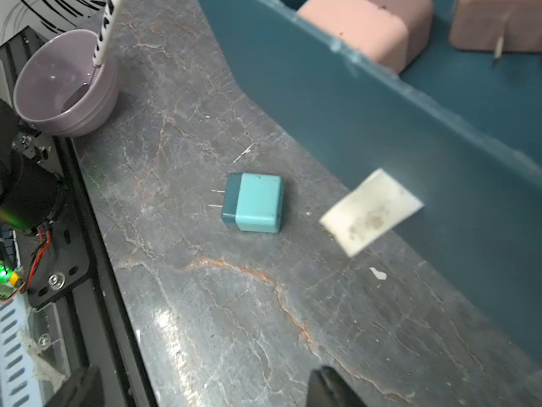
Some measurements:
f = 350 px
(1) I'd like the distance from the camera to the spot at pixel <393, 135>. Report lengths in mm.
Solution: 90 mm
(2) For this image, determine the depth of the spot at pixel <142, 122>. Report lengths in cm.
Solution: 36.1 cm
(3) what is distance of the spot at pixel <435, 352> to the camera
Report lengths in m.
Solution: 0.251 m
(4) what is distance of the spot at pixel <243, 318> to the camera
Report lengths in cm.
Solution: 27.3 cm
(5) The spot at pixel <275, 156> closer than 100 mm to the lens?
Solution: No
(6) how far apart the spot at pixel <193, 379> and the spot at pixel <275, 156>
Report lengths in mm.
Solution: 185 mm
